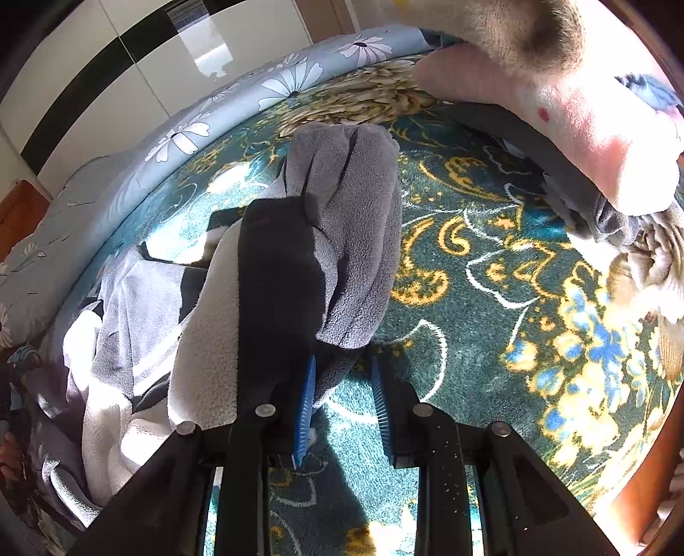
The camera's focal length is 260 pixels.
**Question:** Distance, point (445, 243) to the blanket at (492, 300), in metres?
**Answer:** Around 0.046 m

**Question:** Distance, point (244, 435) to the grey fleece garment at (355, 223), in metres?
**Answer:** Around 0.107 m

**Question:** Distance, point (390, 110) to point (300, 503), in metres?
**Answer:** Around 0.387 m

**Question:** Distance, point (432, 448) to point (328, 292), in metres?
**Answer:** Around 0.082 m

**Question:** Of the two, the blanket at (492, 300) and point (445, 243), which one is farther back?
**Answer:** Point (445, 243)

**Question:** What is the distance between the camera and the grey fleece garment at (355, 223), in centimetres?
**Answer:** Around 13.1 cm

